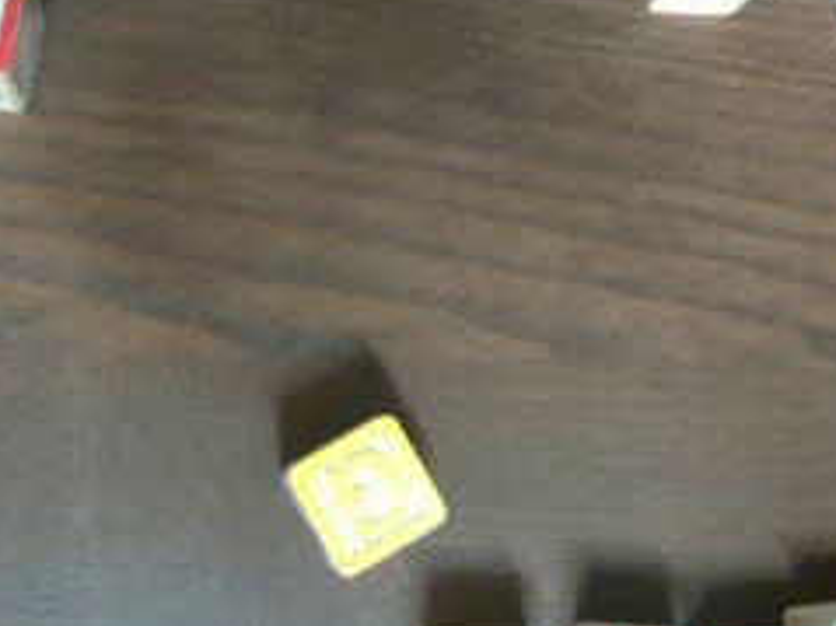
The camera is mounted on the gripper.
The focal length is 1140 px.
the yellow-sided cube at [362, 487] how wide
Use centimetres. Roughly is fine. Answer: Just about 3 centimetres.
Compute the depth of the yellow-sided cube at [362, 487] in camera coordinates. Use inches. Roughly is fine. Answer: Roughly 11 inches.
